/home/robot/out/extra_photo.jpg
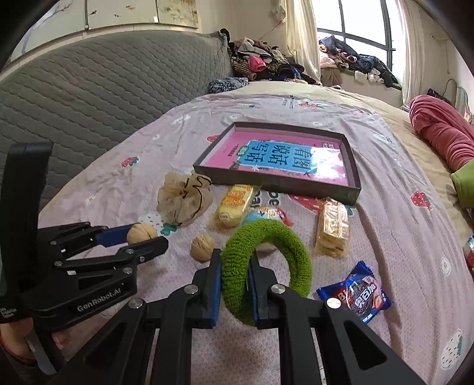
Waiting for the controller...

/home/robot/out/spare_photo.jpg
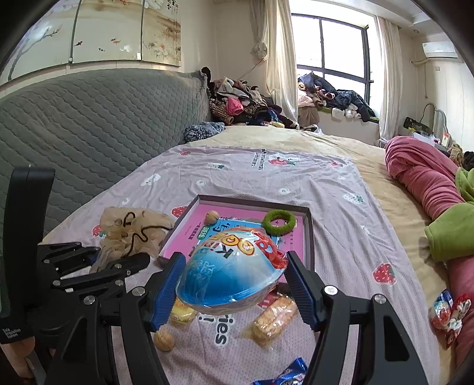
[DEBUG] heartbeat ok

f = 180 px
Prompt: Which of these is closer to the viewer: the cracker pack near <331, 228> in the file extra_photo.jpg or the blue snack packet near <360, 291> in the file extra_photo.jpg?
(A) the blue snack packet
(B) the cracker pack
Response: A

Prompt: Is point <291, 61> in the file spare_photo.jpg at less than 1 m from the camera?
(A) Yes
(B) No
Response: B

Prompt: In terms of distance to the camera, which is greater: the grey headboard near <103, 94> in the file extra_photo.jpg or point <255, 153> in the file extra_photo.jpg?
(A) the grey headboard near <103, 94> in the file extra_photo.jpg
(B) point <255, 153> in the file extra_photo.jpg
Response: A

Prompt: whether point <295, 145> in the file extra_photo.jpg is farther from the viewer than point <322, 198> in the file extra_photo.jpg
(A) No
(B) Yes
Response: B

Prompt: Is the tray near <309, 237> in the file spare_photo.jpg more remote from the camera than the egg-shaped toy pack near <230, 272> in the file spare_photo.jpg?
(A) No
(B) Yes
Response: B

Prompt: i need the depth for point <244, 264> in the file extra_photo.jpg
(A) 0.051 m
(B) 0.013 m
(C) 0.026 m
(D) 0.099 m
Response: D

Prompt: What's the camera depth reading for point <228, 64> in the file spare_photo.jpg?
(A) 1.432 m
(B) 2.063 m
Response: B

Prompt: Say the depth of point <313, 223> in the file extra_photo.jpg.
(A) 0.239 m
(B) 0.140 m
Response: A

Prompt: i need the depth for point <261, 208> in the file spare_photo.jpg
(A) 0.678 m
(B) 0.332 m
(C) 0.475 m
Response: C

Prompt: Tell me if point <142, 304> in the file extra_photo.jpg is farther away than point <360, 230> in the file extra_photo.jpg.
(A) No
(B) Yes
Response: A

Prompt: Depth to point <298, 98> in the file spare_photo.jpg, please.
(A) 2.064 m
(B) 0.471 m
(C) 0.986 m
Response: A

